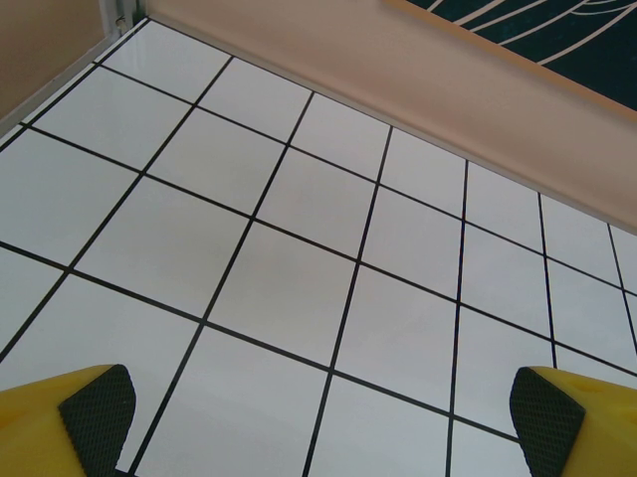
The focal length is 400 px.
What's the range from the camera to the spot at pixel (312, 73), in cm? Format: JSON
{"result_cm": 46.9}

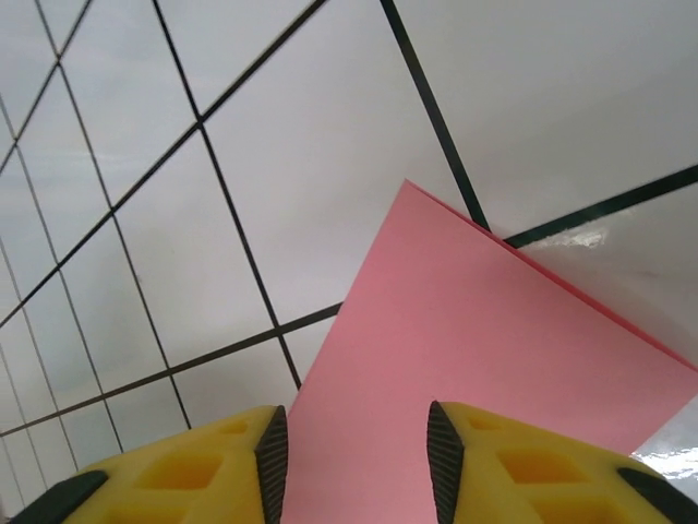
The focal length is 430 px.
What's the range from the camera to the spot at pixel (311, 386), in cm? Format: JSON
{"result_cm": 18.1}

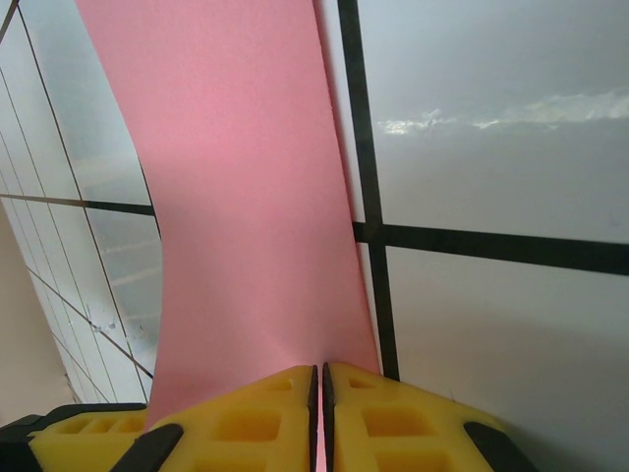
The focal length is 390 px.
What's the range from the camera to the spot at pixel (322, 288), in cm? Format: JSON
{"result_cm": 8.5}

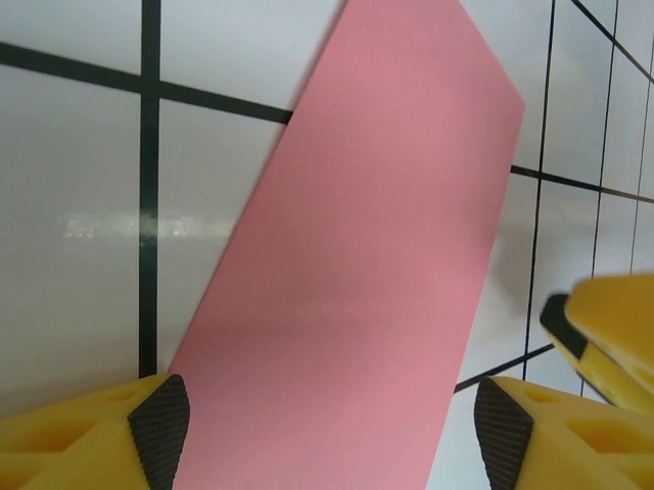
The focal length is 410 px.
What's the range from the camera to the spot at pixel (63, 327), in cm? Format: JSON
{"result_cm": 8.0}

